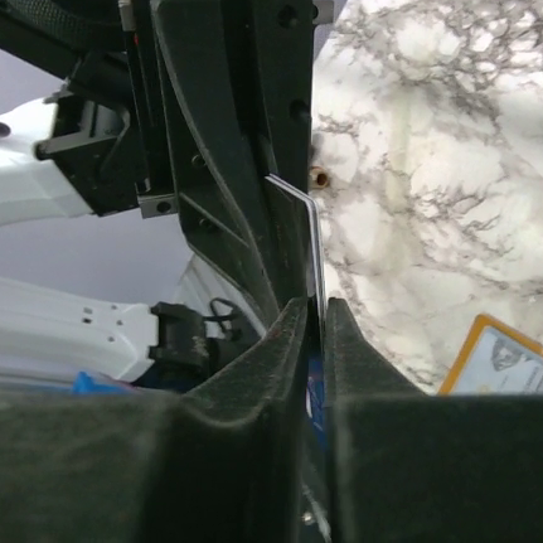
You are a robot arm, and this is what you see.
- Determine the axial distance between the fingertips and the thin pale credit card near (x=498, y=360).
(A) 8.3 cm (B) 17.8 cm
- (A) 8.3 cm
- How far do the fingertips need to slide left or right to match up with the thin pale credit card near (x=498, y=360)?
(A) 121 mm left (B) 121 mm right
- (B) 121 mm right
